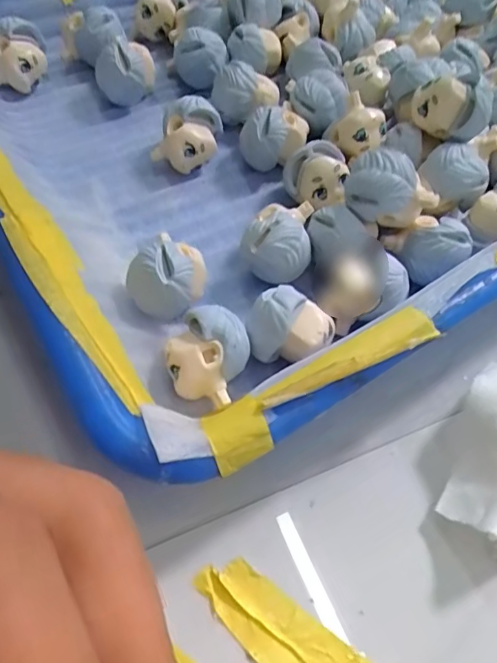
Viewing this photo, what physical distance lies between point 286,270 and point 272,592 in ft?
0.321

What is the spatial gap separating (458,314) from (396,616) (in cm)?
8.6

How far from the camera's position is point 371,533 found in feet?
0.492

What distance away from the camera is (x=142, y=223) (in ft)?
0.652

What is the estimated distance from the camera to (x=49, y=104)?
0.753 ft

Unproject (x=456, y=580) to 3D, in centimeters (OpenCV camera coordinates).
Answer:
(5.7, 6.8, 14.5)

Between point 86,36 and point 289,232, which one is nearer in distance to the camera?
point 289,232

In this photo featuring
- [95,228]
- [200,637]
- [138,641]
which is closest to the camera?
[138,641]

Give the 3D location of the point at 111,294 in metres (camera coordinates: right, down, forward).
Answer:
(-0.044, -0.012, 0.169)

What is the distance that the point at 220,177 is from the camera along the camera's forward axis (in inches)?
8.41

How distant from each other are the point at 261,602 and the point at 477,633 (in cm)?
5.7

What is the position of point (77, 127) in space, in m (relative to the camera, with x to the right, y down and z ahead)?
(-0.071, -0.085, 0.221)

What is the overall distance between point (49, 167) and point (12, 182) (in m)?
0.036

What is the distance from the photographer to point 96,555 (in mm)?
83

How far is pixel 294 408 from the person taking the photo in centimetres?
13.7

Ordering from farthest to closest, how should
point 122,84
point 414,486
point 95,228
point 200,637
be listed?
point 122,84 > point 95,228 > point 414,486 > point 200,637

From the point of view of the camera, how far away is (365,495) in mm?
156

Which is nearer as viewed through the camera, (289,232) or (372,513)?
(372,513)

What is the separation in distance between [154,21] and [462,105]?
0.485 feet

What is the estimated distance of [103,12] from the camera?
225 millimetres

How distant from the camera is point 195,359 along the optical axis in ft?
0.485

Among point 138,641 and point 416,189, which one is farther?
point 416,189

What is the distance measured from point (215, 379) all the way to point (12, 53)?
0.561 ft
